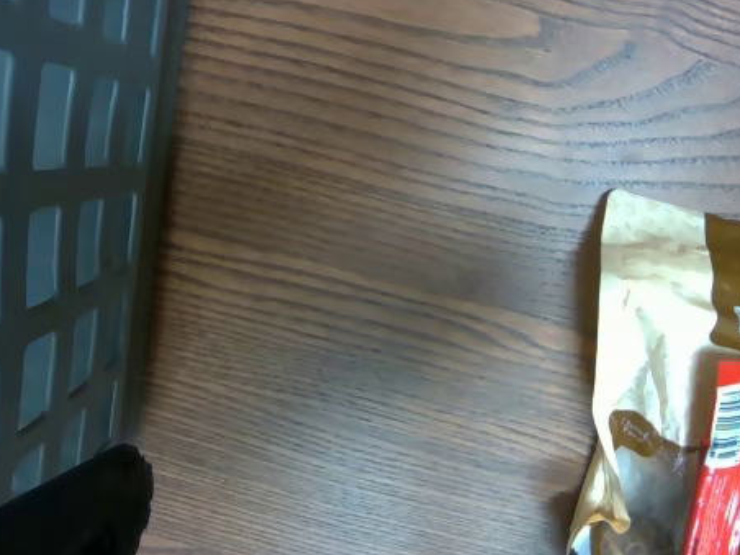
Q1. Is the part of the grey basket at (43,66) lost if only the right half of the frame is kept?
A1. yes

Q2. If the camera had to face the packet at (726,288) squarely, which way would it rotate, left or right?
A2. right

